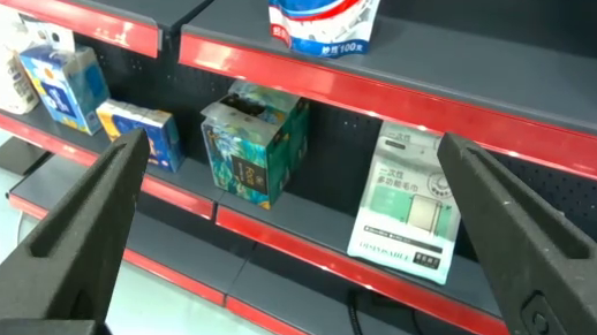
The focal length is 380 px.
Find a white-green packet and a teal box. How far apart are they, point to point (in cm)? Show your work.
White-green packet: pixel (407, 206), depth: about 66.5 cm
Teal box: pixel (255, 143), depth: about 61.5 cm
Difference across the image: about 28.7 cm
Depth difference = 66.5 - 61.5 = 5.0 cm
Total distance = sqrt(difference across the image^2 + depth difference^2) = sqrt(28.7^2 + 5.0^2) = 29.1 cm
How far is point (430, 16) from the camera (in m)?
0.489
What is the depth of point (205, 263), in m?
1.028
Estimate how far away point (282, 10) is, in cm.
42.0
